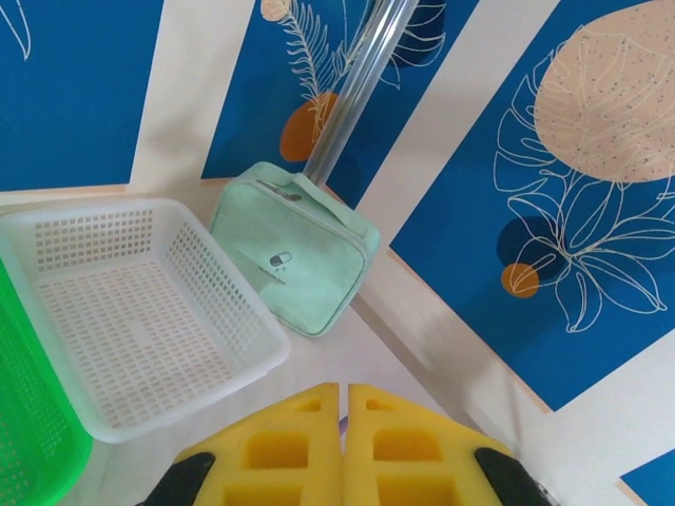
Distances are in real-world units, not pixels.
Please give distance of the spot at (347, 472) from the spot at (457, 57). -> About 75.3 centimeters
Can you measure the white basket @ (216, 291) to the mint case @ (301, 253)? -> About 14.4 centimeters
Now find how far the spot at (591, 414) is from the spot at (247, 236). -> About 62.0 centimeters
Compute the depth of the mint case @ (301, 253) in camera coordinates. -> About 64.9 centimeters
